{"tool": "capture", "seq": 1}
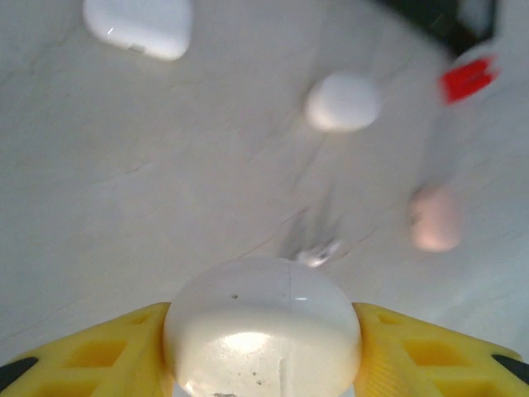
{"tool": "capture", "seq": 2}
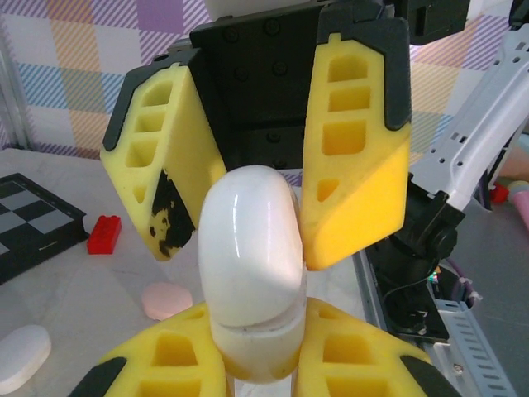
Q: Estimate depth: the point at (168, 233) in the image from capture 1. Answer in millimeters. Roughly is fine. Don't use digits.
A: Two hundred millimetres
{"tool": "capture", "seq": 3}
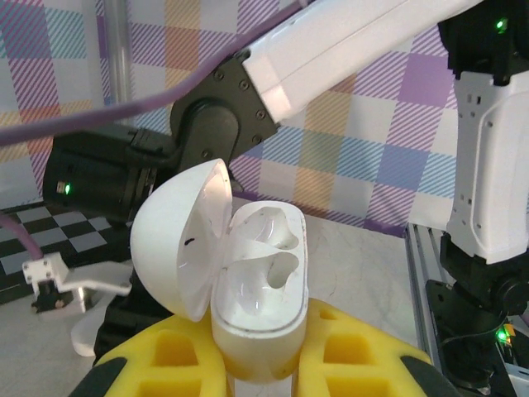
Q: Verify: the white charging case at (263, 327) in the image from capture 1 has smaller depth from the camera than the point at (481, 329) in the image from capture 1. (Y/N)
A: Y
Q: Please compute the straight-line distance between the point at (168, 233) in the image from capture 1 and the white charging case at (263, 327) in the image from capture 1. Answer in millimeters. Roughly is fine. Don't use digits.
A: One hundred forty-five millimetres
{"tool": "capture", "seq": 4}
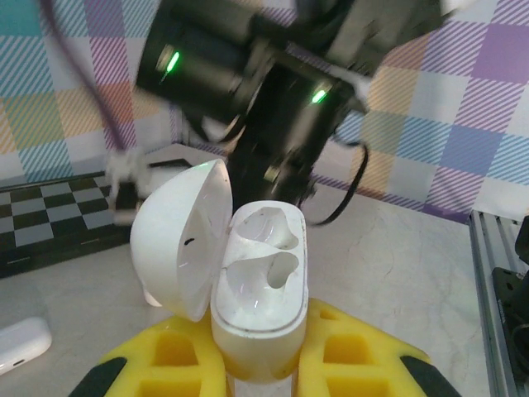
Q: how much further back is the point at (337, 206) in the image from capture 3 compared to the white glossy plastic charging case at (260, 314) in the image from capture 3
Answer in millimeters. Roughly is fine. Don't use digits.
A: Six hundred ninety-eight millimetres
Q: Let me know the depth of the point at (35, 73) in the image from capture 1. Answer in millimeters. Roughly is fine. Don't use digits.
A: One hundred seventy-two millimetres
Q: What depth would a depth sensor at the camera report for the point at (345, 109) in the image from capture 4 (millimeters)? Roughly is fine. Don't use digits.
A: Two hundred three millimetres
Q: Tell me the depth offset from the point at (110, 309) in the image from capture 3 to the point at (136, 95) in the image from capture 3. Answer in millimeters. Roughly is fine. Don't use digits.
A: Six hundred one millimetres
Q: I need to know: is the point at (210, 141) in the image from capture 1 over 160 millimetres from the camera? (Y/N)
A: Y
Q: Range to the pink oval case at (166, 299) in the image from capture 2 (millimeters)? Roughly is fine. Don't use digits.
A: Three hundred sixty-five millimetres
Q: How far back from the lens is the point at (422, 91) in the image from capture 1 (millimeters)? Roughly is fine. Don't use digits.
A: Three hundred twenty-eight millimetres
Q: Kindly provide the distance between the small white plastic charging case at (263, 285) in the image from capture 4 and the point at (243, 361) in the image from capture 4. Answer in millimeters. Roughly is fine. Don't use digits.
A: Fifteen millimetres
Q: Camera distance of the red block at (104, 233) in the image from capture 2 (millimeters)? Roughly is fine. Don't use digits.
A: Four hundred fifty-seven millimetres
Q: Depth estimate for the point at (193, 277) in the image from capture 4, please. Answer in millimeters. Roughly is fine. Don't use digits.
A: Sixty-four millimetres
